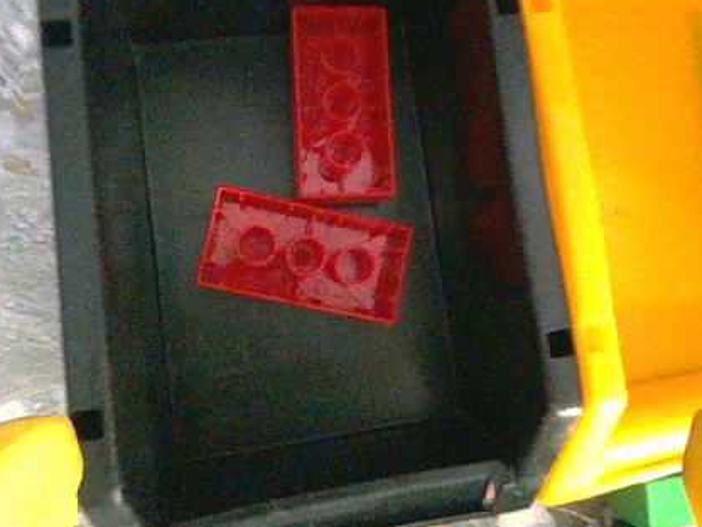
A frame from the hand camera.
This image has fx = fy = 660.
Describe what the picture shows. Two red toy bricks lie upside down in a black bin, with a yellow bin beside it on the right.
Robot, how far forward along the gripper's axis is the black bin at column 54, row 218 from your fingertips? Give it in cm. approximately 6 centimeters
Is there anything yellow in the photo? Yes, there is.
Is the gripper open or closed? It is open.
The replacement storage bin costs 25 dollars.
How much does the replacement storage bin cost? The replacement storage bin costs 25 dollars.
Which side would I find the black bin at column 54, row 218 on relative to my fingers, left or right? left
